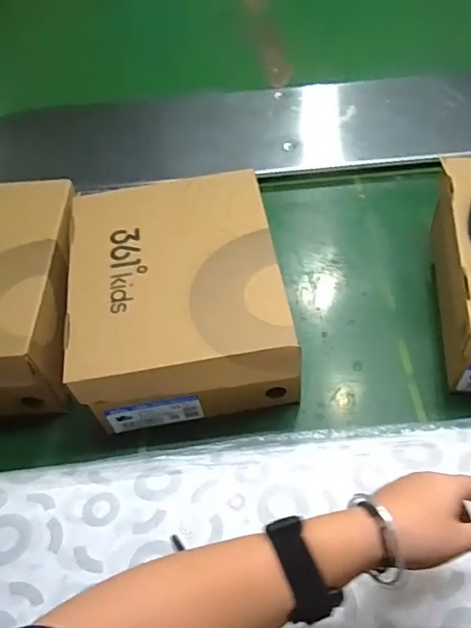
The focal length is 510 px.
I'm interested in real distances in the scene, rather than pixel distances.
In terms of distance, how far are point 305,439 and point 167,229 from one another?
0.30 metres

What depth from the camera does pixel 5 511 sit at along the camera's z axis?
473 mm

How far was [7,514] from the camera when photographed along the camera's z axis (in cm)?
46.9

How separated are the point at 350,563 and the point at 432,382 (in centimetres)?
37.3

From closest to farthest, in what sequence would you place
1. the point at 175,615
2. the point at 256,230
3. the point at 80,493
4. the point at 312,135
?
the point at 175,615 → the point at 80,493 → the point at 256,230 → the point at 312,135

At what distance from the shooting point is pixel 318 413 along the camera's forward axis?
59.6cm

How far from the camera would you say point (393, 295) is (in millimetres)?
712

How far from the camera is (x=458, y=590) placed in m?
0.39

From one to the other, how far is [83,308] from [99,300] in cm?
1.9

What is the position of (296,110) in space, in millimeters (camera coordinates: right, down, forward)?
(105, -331, 919)

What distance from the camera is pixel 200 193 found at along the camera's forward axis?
0.67m

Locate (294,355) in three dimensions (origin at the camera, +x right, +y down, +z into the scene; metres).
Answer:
(0.060, 0.043, 0.519)

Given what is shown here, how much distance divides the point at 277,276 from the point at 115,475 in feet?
0.90

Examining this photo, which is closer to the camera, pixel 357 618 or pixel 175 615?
pixel 175 615

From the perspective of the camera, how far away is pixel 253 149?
34.95 inches

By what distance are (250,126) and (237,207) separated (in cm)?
31.5

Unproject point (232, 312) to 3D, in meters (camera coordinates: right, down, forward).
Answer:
(-0.003, 0.000, 0.555)

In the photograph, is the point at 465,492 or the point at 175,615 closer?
the point at 175,615

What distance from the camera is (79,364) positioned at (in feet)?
1.71

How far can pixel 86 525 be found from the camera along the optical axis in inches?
18.17

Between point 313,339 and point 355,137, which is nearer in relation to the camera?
point 313,339

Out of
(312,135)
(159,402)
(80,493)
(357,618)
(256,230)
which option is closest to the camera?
(357,618)

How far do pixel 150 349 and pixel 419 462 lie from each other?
29.3 centimetres
